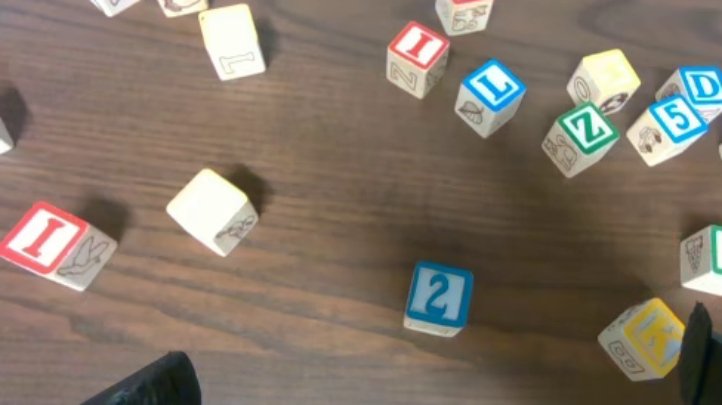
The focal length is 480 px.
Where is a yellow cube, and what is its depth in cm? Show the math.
Position in the image: (642, 336)
Edge pixels: (618, 366), (675, 316)
Span in the image = √((675 − 618)² + (366 − 316)²) = 76 px
Physical span ≈ 4.0 cm
Distance = focal length × physical span / span in the image = 480 × 4.0 / 76 = 25.3 cm
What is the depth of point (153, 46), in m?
0.314
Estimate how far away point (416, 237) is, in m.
0.284
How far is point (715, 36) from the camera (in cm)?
37.7
